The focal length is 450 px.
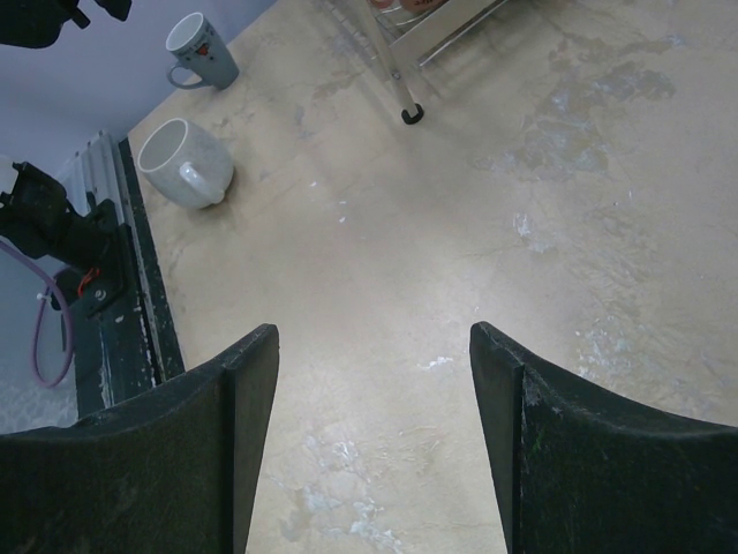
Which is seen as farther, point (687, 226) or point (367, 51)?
point (367, 51)

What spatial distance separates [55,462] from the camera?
4.8 centimetres

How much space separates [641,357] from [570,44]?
314 mm

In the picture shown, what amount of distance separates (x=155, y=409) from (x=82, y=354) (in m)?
0.583

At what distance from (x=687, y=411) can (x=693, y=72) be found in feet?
0.913

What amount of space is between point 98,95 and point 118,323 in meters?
0.433

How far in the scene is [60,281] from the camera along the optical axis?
0.645 meters

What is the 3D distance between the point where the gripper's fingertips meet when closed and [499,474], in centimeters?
5.8

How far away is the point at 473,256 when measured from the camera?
0.388m

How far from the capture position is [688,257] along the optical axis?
0.314 meters

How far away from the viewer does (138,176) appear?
0.703 m

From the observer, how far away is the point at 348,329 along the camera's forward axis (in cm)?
41.3

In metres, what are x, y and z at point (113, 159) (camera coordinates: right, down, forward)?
(-0.441, -0.206, 0.750)

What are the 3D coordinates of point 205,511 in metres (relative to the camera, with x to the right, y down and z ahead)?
(-0.033, 0.044, 0.087)

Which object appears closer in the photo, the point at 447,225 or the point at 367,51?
the point at 447,225

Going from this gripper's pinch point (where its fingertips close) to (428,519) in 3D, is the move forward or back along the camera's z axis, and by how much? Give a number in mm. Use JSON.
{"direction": "forward", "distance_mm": 168}

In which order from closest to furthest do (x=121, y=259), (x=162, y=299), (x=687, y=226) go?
(x=687, y=226) → (x=162, y=299) → (x=121, y=259)

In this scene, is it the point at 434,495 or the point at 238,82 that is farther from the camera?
the point at 238,82

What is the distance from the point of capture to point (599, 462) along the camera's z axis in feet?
0.208

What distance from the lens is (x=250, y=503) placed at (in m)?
0.117

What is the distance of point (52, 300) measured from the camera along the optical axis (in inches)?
24.96

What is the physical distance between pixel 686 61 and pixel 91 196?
80.3 cm

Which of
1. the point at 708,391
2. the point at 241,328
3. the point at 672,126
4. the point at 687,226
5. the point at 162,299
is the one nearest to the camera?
the point at 708,391

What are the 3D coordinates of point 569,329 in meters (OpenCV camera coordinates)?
(0.140, 0.034, 0.330)

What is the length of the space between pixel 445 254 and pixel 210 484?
33.2 cm

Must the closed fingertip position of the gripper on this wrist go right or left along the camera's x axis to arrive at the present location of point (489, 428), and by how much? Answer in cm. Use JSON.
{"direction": "right", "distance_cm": 3.2}

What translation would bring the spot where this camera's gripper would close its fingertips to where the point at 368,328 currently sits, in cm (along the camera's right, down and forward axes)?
(-0.6, 2.4, 25.5)
